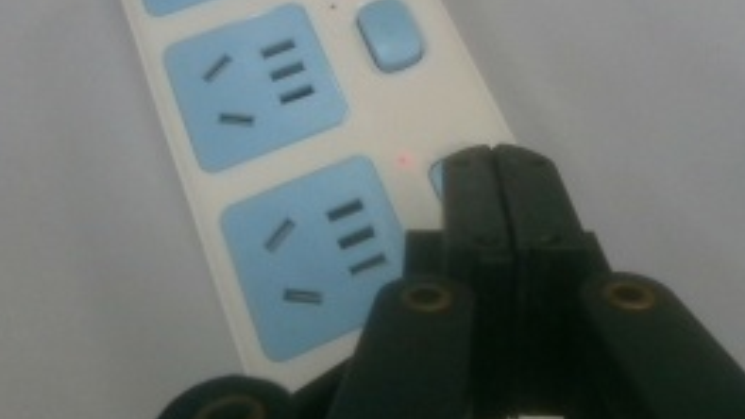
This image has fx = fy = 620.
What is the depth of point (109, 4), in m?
0.18
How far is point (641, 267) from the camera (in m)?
0.16
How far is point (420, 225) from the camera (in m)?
0.13
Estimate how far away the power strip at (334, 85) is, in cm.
14.0
